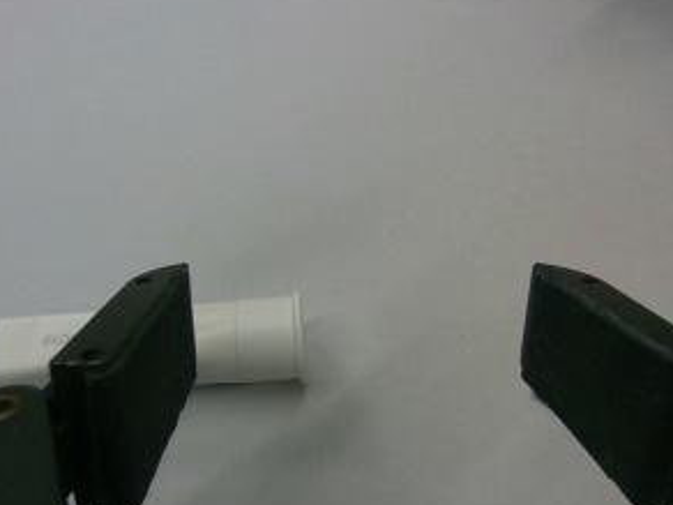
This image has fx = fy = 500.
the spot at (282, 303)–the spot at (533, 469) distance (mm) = 86
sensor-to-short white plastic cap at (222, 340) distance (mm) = 138
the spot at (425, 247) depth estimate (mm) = 188
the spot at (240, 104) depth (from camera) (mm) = 234
